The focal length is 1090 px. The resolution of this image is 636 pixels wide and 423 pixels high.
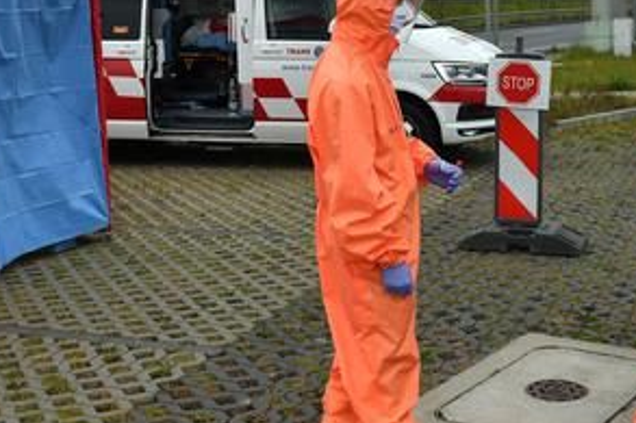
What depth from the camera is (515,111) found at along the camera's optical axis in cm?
765

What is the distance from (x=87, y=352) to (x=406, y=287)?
2733mm

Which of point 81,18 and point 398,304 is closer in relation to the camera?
point 398,304

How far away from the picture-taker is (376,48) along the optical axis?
12.6 ft

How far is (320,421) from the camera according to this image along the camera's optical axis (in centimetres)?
480

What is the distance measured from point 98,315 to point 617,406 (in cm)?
320

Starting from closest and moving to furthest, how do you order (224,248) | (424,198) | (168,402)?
(168,402) → (224,248) → (424,198)

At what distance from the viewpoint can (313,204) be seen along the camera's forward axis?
9.85 metres

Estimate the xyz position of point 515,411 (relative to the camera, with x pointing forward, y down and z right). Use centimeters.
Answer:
(482, 88, 87)

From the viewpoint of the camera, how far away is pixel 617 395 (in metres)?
4.94

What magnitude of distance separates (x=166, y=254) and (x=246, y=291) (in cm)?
137

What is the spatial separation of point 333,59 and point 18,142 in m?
4.43

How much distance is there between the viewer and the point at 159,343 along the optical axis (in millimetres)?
6018

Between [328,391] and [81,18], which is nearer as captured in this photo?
[328,391]

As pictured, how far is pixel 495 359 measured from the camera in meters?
5.49

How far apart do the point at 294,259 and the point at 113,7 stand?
568 cm

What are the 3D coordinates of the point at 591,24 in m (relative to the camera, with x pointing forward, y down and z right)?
(28.06, -4.87, 7.15)

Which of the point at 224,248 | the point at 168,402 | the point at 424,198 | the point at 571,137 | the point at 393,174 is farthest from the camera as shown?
the point at 571,137

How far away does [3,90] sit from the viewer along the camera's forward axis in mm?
7527

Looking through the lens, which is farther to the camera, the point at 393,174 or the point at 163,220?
the point at 163,220

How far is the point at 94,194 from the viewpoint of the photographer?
856cm

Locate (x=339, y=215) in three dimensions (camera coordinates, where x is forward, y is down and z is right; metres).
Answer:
(3.67, 0.01, 0.07)

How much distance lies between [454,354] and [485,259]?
207 centimetres
